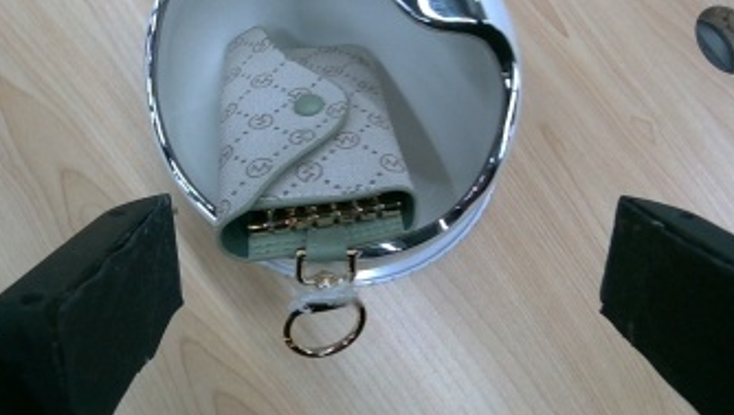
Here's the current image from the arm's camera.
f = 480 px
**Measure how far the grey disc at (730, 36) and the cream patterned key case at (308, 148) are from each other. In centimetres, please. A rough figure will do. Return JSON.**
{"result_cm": 33}

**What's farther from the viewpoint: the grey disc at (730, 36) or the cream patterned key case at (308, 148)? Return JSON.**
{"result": "grey disc"}

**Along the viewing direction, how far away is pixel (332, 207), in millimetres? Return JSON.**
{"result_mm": 149}

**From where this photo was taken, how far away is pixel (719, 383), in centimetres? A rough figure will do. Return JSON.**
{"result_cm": 7}

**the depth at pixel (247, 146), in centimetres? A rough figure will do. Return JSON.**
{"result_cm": 15}

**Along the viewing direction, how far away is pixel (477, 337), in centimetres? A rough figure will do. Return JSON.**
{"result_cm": 25}

